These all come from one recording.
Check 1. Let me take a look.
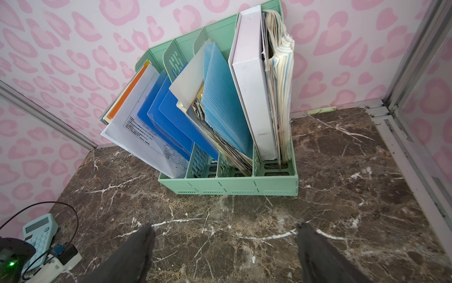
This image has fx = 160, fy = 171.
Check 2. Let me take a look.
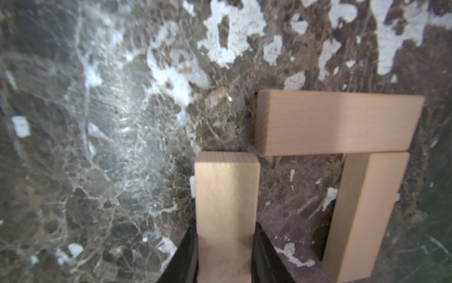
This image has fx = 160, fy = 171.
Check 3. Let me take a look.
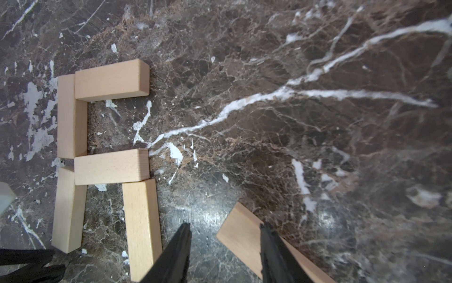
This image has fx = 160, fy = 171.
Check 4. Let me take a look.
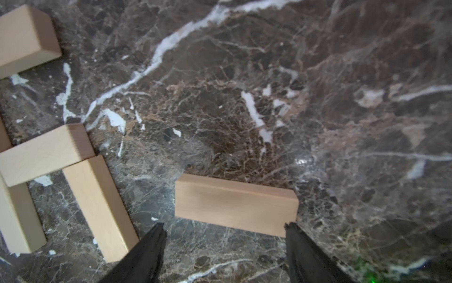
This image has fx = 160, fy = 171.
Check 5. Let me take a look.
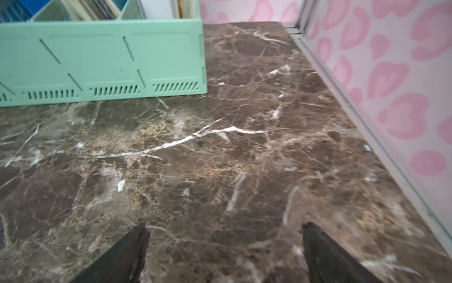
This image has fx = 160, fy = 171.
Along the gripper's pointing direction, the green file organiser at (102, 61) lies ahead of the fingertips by 139 millimeters.
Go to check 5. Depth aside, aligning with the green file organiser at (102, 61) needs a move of 143 millimeters left and 84 millimeters up.
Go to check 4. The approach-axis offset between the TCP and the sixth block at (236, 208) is 21 millimeters.
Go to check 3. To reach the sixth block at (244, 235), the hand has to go right.
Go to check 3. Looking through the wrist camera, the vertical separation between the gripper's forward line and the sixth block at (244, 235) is 27 millimeters down.
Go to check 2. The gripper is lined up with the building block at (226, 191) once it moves 0 millimeters right and 34 millimeters up.
